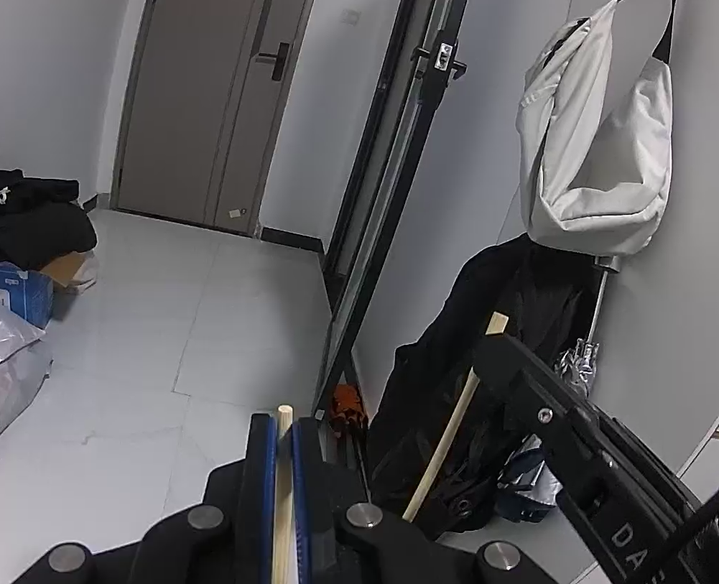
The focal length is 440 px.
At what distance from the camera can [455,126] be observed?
1.00 metres

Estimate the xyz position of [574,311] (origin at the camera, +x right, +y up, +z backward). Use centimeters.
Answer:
(25.6, -1.8, -48.0)

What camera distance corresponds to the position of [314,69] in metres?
2.10

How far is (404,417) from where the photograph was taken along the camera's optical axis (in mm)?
636

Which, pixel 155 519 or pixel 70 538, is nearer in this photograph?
pixel 70 538

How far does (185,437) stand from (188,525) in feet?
3.43

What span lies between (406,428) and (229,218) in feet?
6.64

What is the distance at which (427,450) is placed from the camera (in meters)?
0.53

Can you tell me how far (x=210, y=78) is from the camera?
202.5 centimetres

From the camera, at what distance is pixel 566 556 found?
431 mm

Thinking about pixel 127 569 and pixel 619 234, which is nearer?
pixel 127 569

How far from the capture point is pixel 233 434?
3.473 ft

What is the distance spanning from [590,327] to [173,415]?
977mm

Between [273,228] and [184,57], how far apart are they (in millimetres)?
1080

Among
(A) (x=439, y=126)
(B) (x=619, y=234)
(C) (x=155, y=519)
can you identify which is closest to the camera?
(B) (x=619, y=234)

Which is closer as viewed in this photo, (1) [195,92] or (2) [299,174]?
(1) [195,92]

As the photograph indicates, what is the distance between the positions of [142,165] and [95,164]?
0.885 ft

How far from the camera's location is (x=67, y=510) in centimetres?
66.2

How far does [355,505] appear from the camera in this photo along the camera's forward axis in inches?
3.15

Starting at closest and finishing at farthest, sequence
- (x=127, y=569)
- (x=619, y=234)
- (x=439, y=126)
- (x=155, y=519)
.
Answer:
(x=127, y=569) → (x=619, y=234) → (x=155, y=519) → (x=439, y=126)

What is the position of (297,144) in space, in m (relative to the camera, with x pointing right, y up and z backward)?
(-0.311, 0.787, -2.260)

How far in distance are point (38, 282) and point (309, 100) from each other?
1655 millimetres

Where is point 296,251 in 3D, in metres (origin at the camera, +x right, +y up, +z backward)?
(-0.345, 0.222, -2.425)
